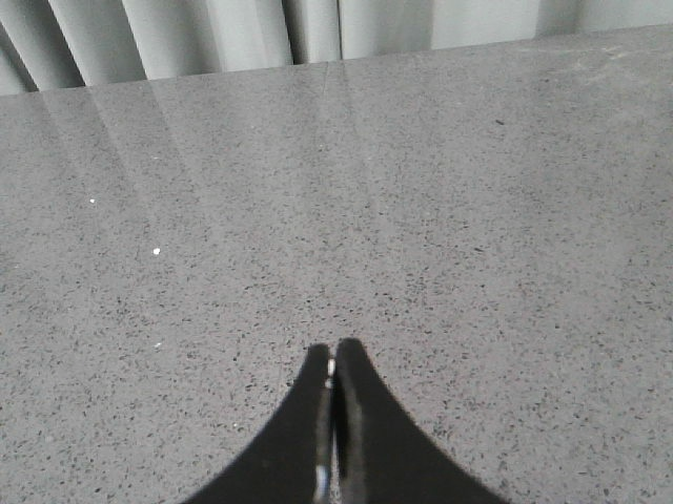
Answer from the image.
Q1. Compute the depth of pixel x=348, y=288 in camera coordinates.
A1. 33.0cm.

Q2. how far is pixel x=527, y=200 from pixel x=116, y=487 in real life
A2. 31.1cm.

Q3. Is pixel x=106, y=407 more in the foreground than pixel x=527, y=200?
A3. Yes.

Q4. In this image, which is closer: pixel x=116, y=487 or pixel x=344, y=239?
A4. Pixel x=116, y=487.

